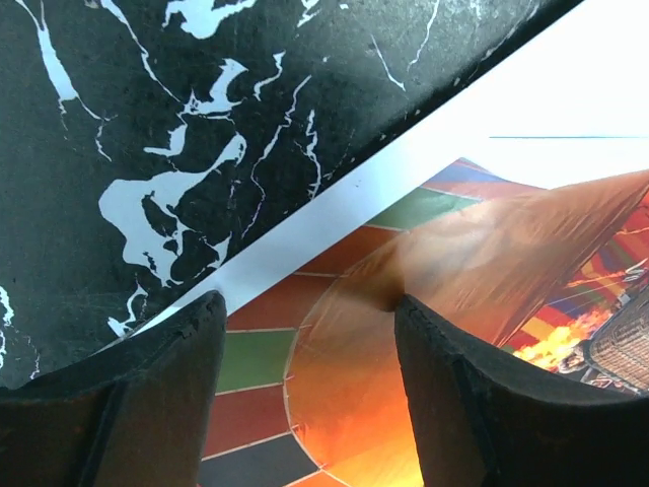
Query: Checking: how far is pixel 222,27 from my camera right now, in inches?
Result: Roughly 4.2 inches
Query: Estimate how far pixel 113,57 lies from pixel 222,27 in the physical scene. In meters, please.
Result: Roughly 0.028 meters
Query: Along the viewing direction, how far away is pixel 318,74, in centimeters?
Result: Roughly 11.5 centimeters
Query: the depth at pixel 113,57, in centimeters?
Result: Roughly 10.8 centimeters
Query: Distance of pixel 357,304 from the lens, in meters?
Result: Roughly 0.150 meters
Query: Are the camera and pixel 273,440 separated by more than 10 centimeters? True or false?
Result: True
